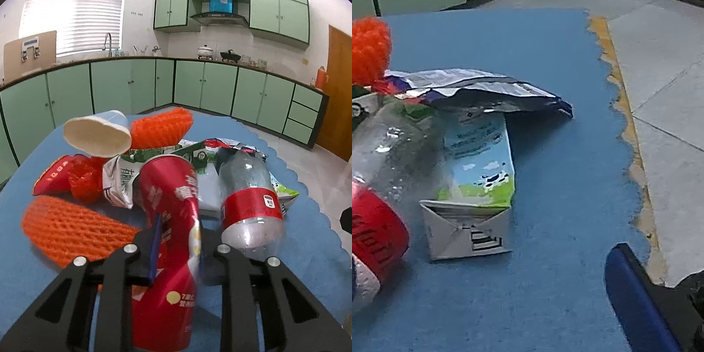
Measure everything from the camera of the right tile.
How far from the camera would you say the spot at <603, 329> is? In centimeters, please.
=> Close to 18.2 cm.
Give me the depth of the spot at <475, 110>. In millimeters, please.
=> Its depth is about 264 mm.
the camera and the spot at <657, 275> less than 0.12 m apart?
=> No.
